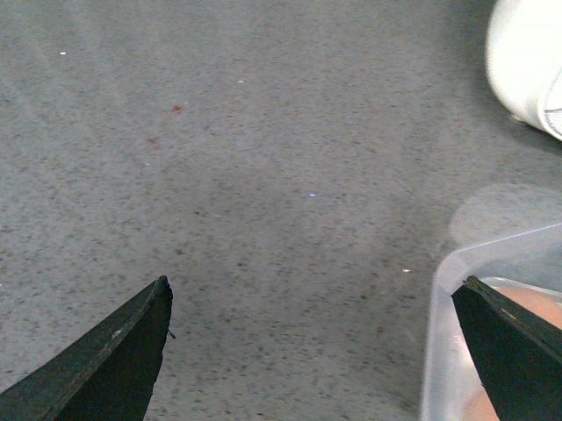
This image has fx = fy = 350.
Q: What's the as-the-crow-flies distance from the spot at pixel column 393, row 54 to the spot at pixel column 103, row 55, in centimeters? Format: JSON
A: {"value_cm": 32.1}
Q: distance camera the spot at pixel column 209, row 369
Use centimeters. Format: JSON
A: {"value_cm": 19.4}
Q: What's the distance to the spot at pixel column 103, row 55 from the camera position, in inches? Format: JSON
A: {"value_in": 15.4}
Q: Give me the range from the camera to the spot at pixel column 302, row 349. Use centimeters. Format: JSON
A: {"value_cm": 19.8}
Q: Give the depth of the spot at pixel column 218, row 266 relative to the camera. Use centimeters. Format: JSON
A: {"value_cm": 23.2}
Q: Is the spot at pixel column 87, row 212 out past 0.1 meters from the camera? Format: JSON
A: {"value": true}
